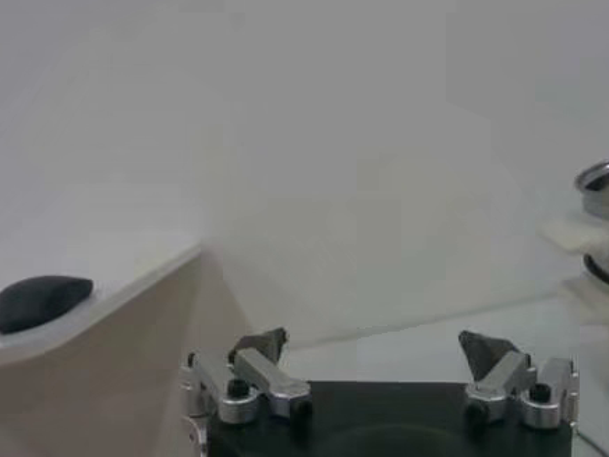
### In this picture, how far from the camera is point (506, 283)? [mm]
From the lens, point (506, 283) is about 663 mm away.

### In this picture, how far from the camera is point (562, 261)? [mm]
From the lens, point (562, 261) is about 638 mm away.

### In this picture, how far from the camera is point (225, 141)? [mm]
From the lens, point (225, 141) is about 702 mm away.

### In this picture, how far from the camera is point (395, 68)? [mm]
From the lens, point (395, 68) is about 624 mm away.

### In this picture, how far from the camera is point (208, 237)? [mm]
From the lens, point (208, 237) is about 748 mm away.

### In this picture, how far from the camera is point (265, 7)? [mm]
From the lens, point (265, 7) is about 643 mm away.

